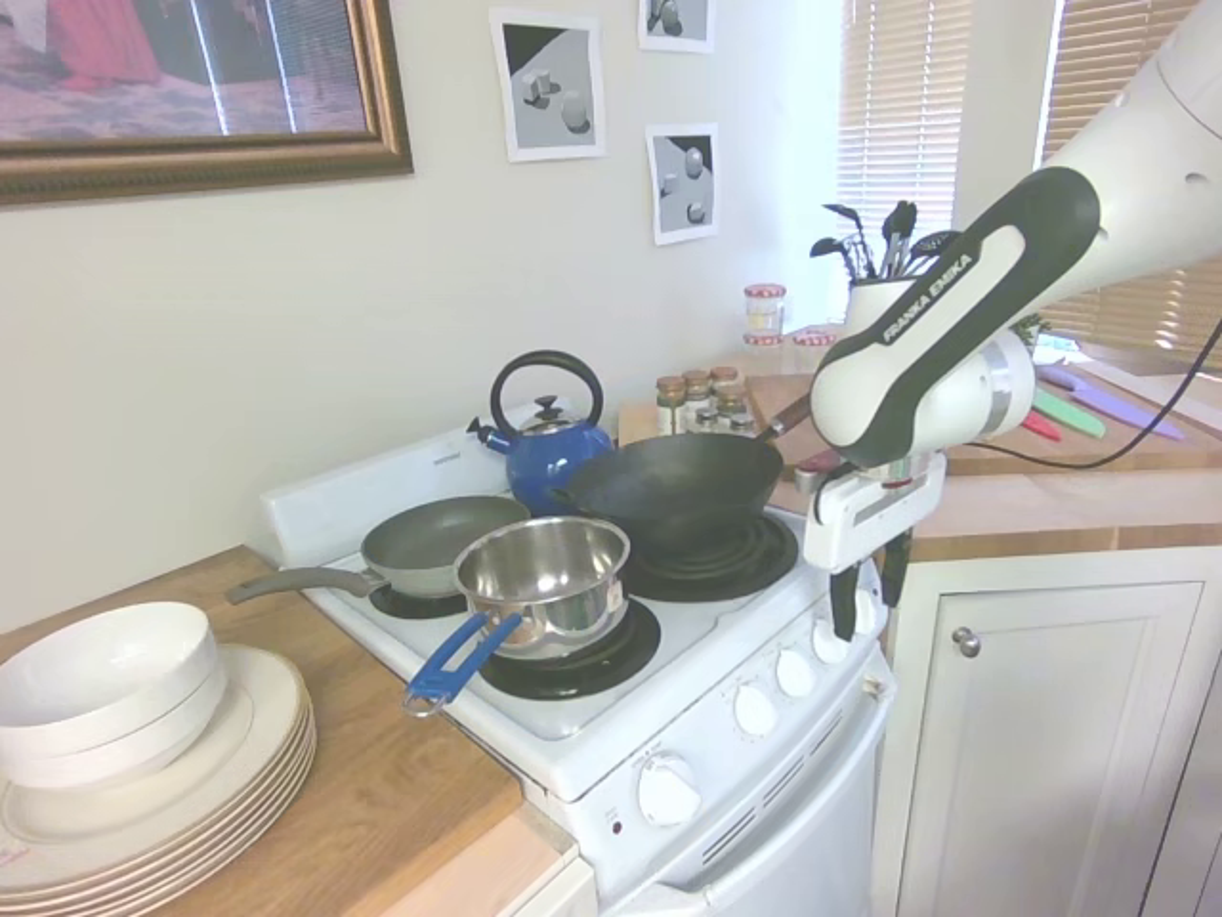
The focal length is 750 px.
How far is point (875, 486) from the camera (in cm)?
69.1
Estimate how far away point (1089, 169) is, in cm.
41.1
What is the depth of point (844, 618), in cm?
74.8
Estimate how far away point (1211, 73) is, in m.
0.361
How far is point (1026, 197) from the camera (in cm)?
42.8
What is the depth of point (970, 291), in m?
0.462
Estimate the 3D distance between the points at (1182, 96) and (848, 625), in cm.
51.1
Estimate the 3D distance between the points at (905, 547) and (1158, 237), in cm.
42.7
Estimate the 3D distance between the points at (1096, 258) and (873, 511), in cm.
32.9
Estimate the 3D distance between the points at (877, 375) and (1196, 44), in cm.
23.9
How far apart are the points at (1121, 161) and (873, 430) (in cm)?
21.5
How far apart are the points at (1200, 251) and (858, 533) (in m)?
0.345
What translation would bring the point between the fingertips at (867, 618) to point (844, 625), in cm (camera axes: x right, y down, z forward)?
-3.2, 0.2, -2.7
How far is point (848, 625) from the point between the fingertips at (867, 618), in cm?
4.3
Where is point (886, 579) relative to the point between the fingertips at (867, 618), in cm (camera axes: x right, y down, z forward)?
2.3, -3.8, 1.0
